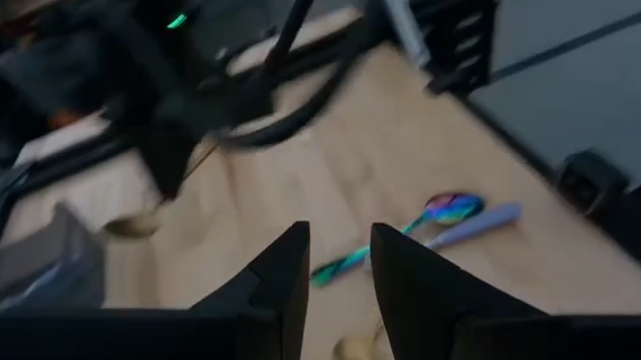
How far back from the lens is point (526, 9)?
Approximately 85.7 inches.
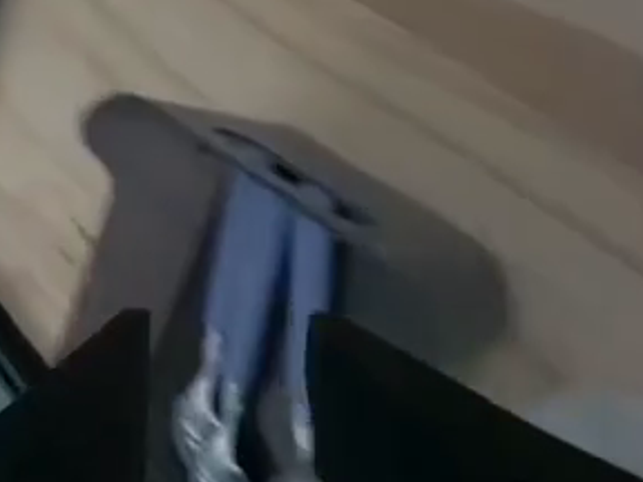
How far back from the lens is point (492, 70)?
Approximately 9.5 inches.
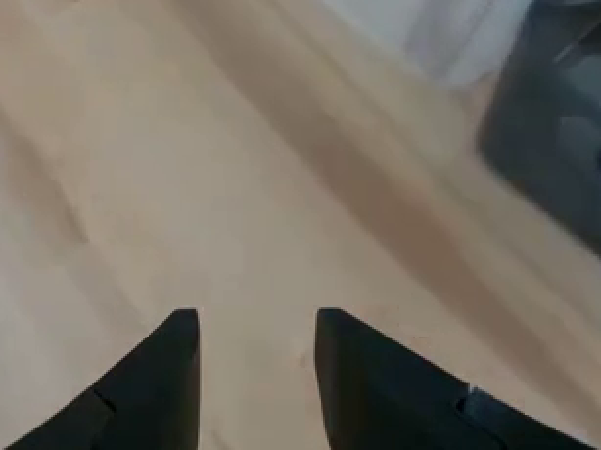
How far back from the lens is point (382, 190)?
Approximately 12.7 inches.
